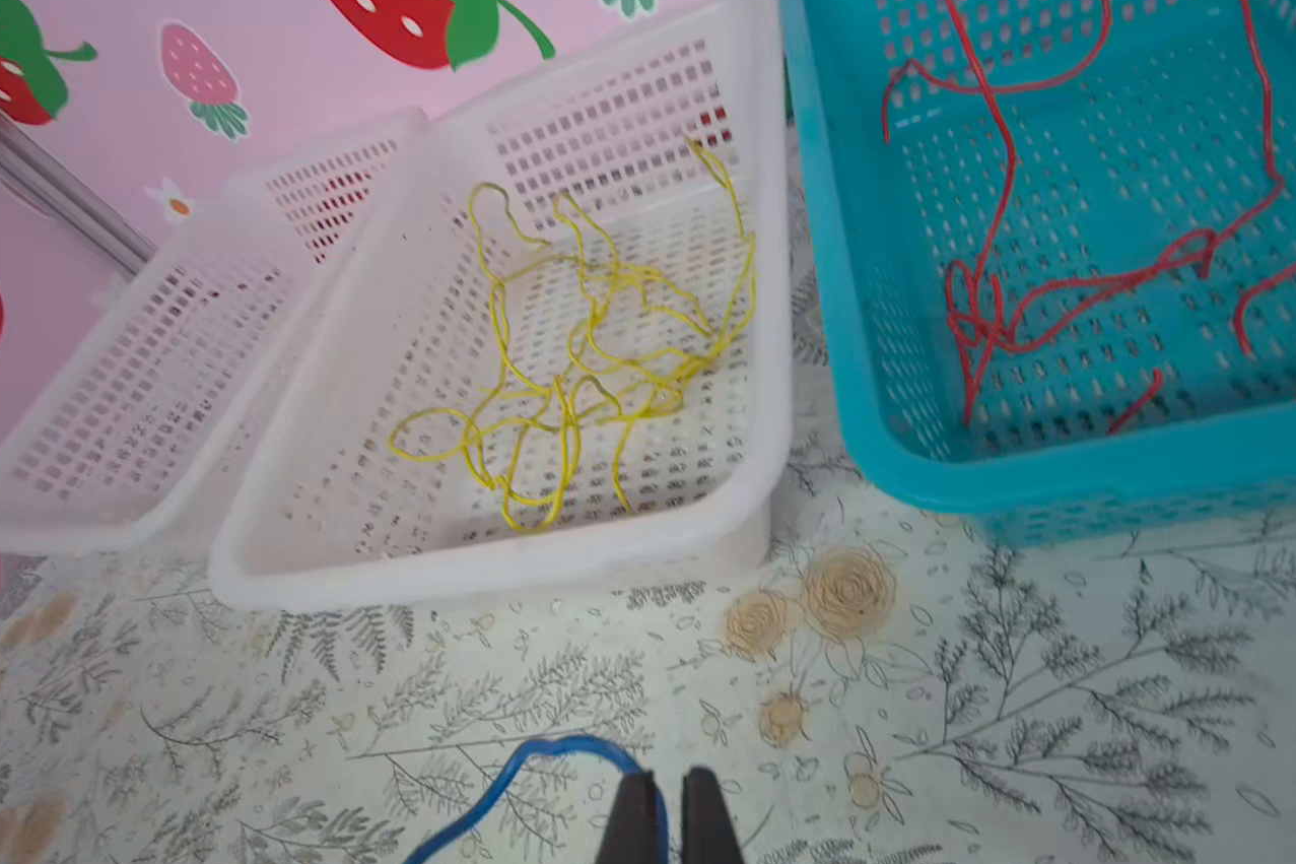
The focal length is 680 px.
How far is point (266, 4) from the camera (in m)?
0.534
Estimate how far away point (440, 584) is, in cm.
23.7
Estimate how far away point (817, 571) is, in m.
0.296
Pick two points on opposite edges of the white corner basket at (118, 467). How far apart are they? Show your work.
Real span ≈ 35.1 cm
Edges: (57, 554), (408, 111)
Span in the image = √((408 - 57)² + (554 - 111)²) = 565 px
